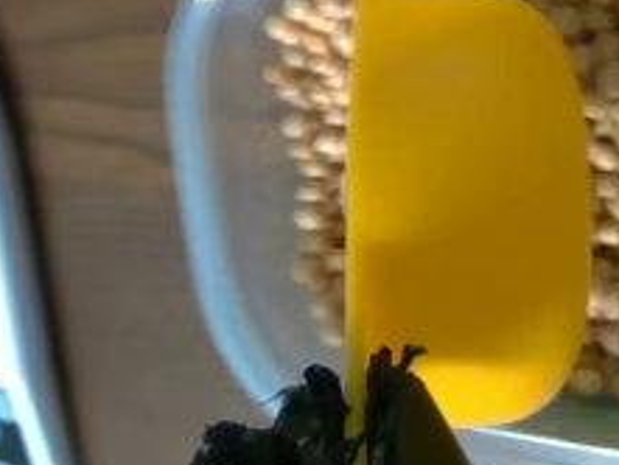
I'd like to know the distance between pixel (611, 373) and pixel (603, 303). Measure in m. Reply in plain English.

Just about 0.014 m.

I'd like to know which is nearer the camera: pixel (133, 205) or pixel (233, 270). Reply in plain English.

Pixel (233, 270), I think.

What distance separates pixel (533, 228) from the camera, in m? Reply in plain English.

I'd say 0.118 m.

what depth is pixel (525, 205) at
Measure in m. Reply in plain English.

I'd estimate 0.118 m.

Is it more than 0.4 m from the camera to pixel (603, 303)?

no

is pixel (611, 373) further away than 0.41 m from cam

no

Give the depth of pixel (203, 359) relative to the camera. Measure in m. Reply in plain English.

Roughly 0.322 m.

Measure how far pixel (533, 228) and pixel (525, 205) are from each other. Measure in m. Reply in plain English.

Somewhere around 0.003 m.

